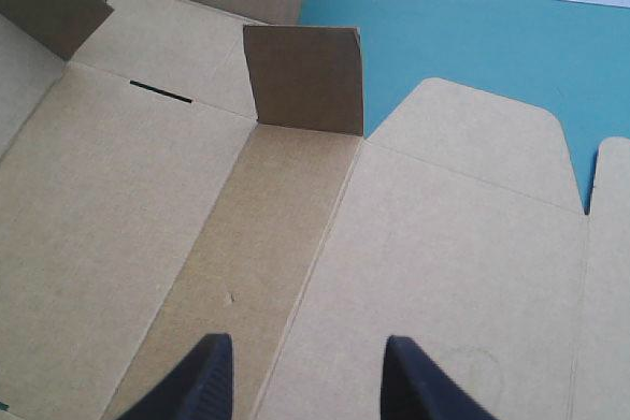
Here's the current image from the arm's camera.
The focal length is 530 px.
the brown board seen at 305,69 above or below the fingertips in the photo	above
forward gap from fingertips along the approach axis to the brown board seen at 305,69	339 mm
